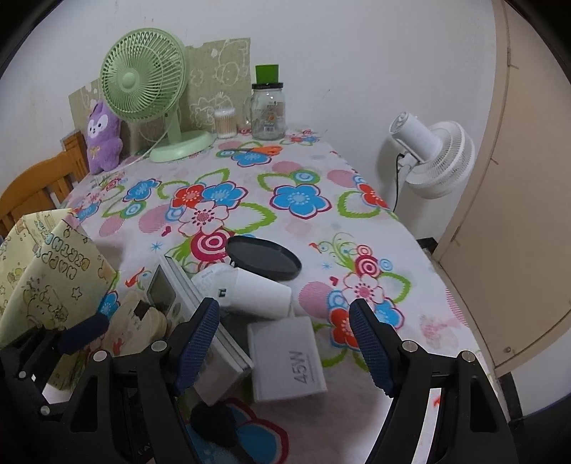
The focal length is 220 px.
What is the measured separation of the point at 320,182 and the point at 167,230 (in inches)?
9.27

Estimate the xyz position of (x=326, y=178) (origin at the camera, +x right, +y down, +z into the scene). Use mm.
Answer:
(69, -107, 344)

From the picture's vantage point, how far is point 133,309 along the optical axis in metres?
0.15

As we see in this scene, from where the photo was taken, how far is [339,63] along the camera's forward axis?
0.47 meters

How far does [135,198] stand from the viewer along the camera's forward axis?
12.67 inches

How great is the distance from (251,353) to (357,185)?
296 millimetres

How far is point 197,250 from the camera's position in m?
0.23

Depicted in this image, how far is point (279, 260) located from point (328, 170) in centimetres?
23.3

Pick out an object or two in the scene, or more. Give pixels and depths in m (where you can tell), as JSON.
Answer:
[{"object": "desk", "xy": [285, 171], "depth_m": 0.361}, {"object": "purple plush", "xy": [103, 137]}, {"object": "black round lid", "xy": [264, 256], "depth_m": 0.196}, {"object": "green fan", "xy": [146, 89], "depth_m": 0.277}, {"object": "glass jar", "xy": [267, 110]}, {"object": "white adapter", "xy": [257, 293], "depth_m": 0.144}]

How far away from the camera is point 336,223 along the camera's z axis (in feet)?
0.86

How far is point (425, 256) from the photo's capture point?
0.22m

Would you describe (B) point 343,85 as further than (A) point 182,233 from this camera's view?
Yes

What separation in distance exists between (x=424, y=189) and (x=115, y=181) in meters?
0.83

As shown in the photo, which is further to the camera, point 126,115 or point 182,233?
point 126,115

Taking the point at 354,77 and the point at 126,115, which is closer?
the point at 126,115

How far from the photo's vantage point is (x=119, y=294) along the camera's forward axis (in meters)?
0.18

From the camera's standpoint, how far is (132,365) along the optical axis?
0.195 feet

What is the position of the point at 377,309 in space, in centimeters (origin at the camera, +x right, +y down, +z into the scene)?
(8.4, 5.8, 17.8)
